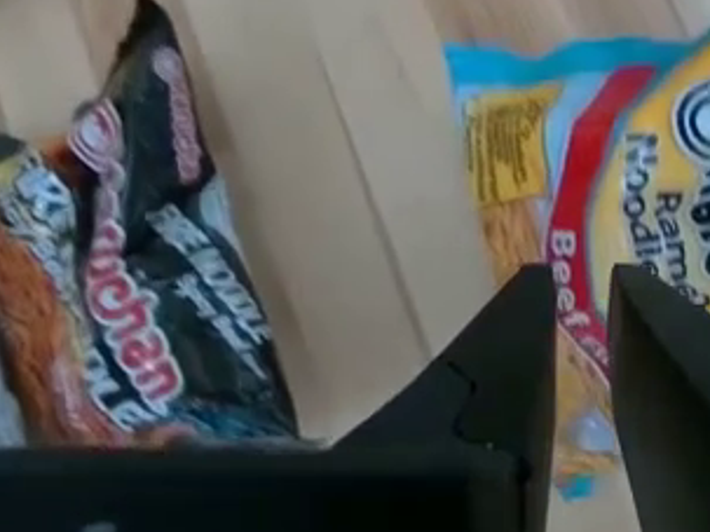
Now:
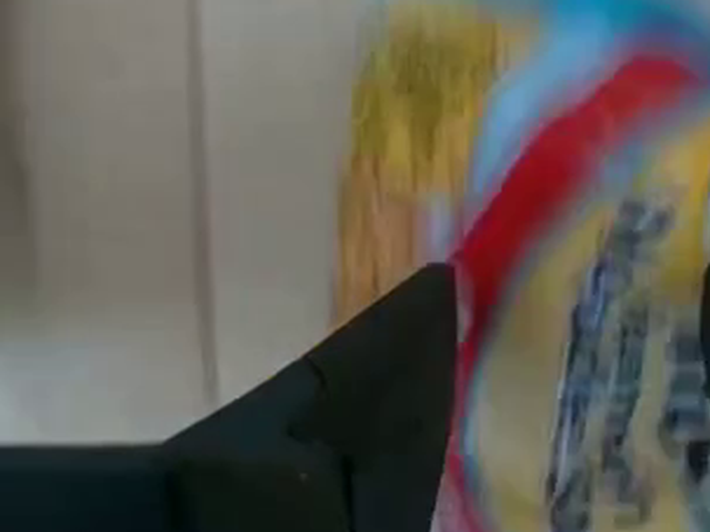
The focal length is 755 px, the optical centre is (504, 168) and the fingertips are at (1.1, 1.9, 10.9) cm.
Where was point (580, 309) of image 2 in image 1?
[628, 200]
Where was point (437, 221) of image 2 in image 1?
[539, 204]
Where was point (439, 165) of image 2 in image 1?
[529, 174]
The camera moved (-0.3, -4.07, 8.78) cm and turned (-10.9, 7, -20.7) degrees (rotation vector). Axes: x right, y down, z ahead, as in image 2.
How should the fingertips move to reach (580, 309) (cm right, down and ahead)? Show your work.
Same point in image 1: (628, 200)
Lens distortion: small
With the camera's turn undone = (628, 200) rotated by (10.9, -7, 20.7) degrees = (543, 84)
Shift in y = 84 − 309 = -225 px
Pixels from centre = 84 − 168 = -84 px
Depth = (focal length × move down − pixels from centre × move ahead) ÷ shift = (755 × (-4.07) − (-84) × 8.78) ÷ (-225) = (-3072.85 − (-737.52)) ÷ (-225) = -2335.33 ÷ (-225) = 10.4 cm
Right of the camera = (x − centre x) × depth ÷ focal length = (580 − 504) × 10.4 ÷ 755 = 1.0 cm
Down from the camera = (y − centre y) × depth ÷ focal length = (309 − 168) × 10.4 ÷ 755 = 1.9 cm
Offset = (right, down, depth) − fingertips = (1.0, 1.9, 10.4) − (1.1, 1.9, 10.9) = (-0.1, 0.0, -0.5) cm
If I closed now, would that point be between the fingertips? yes
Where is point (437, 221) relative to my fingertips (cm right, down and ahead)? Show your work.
Same point in image 1: (539, 204)
Lens distortion: small
With the camera's turn undone = (539, 204) rotated by (10.9, -7, 20.7) degrees = (459, 56)
Shift in y = 56 − 221 = -165 px
Pixels from centre = 56 − 168 = -112 px
Depth = (focal length × move down − pixels from centre × move ahead) ÷ shift = (755 × (-4.07) − (-112) × 8.78) ÷ (-165) = (-3072.85 − (-983.36)) ÷ (-165) = -2089.49 ÷ (-165) = 12.7 cm
Right of the camera = (x − centre x) × depth ÷ focal length = (437 − 504) × 12.7 ÷ 755 = -1.1 cm
Down from the camera = (y − centre y) × depth ÷ focal length = (221 − 168) × 12.7 ÷ 755 = 0.9 cm
Offset = (right, down, depth) − fingertips = (-1.1, 0.9, 12.7) − (1.1, 1.9, 10.9) = (-2.2, -1.0, 1.8) cm
If I closed now, would that point be between the fingertips? no
